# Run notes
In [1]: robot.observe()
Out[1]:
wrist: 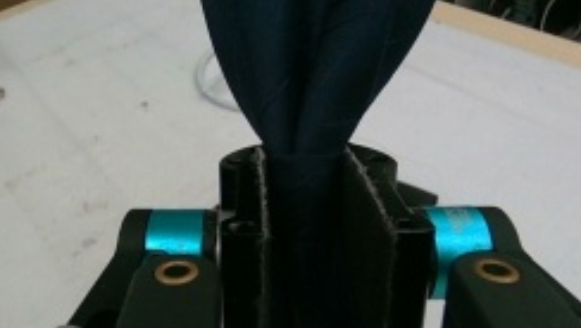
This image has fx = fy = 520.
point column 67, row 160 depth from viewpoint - 14.5 inches
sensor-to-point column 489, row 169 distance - 12.5 inches
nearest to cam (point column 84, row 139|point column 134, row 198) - Point column 134, row 198
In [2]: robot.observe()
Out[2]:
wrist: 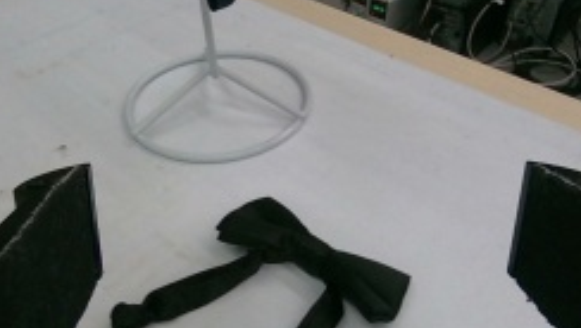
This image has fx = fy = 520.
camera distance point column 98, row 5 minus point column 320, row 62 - 3.7 inches
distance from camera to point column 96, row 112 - 14.7 inches
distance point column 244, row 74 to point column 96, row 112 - 4.6 inches
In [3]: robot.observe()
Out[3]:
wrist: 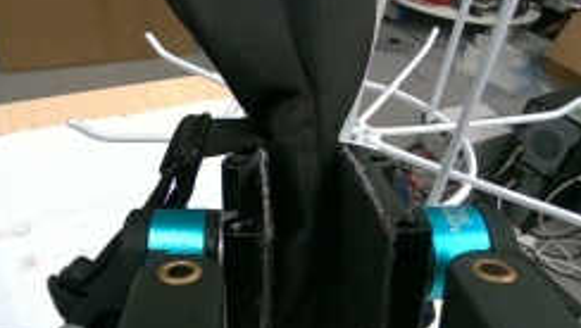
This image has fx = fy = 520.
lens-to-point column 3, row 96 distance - 66.6 inches
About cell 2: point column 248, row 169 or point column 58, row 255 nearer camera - Point column 58, row 255
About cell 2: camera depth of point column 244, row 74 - 16.2 inches
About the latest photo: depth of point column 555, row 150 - 56.1 inches
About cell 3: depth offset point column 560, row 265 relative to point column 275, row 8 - 53.1 inches
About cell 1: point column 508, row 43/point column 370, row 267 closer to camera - Point column 370, row 267
